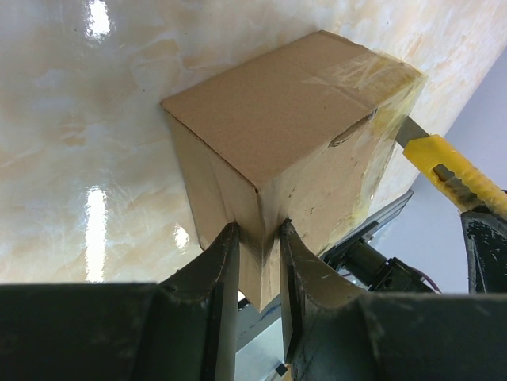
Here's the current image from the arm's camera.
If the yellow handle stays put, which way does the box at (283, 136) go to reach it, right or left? right
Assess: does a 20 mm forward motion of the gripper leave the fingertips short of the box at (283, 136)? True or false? False
